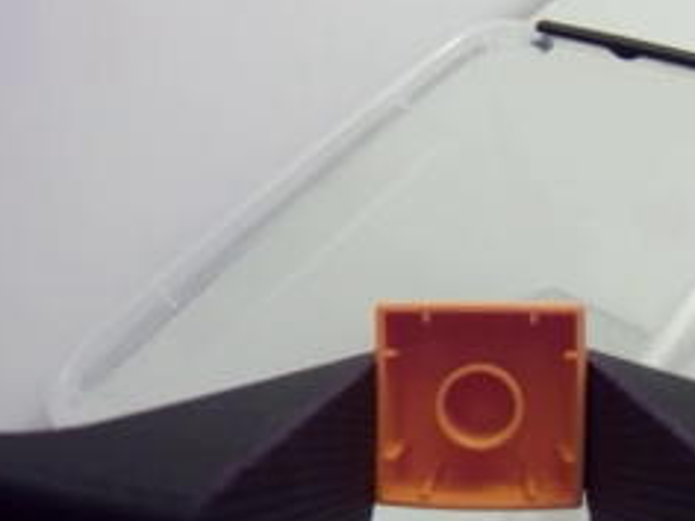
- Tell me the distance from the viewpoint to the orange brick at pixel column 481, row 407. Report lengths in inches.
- About 4.0 inches
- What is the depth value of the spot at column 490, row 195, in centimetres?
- About 35.9 centimetres
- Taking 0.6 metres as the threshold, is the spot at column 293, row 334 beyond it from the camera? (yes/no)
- No
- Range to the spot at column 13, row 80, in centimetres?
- About 41.3 centimetres
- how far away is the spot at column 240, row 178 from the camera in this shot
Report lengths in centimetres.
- About 55.4 centimetres
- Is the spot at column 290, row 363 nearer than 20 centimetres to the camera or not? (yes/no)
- No
